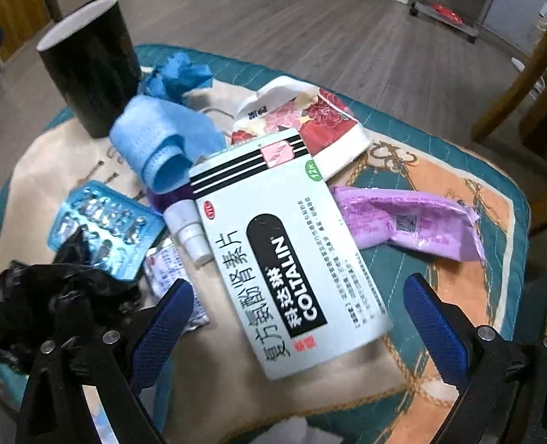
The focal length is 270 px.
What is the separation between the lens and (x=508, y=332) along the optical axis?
12.1cm

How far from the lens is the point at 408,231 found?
15.2 cm

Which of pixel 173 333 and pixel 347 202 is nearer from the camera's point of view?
pixel 173 333

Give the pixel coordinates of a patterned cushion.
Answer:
(437, 189)

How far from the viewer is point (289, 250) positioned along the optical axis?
0.133 m

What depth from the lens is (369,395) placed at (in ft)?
0.406

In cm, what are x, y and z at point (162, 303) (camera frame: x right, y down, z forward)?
(-4.2, 3.1, 9.0)

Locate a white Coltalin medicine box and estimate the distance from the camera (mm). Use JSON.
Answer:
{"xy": [286, 262], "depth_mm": 132}

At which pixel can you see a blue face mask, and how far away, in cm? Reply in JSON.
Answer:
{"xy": [162, 142], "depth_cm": 12.6}

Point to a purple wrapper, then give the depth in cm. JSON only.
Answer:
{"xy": [407, 223], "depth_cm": 15.0}

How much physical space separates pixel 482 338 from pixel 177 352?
15.3 cm

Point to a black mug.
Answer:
(88,64)

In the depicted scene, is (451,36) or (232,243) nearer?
(232,243)

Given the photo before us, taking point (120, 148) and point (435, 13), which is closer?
point (120, 148)

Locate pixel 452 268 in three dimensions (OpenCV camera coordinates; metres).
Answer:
(0.120, 0.034, 0.149)

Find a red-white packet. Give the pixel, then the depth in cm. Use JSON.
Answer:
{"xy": [321, 124], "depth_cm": 17.3}

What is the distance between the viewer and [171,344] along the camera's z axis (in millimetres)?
88

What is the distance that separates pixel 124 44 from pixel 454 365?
284 mm

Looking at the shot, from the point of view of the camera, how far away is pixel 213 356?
0.139m

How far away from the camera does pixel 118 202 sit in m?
0.172

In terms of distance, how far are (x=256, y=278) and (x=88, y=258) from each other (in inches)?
4.65

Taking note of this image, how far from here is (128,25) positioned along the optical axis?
83.3 centimetres

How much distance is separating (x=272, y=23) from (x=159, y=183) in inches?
34.45
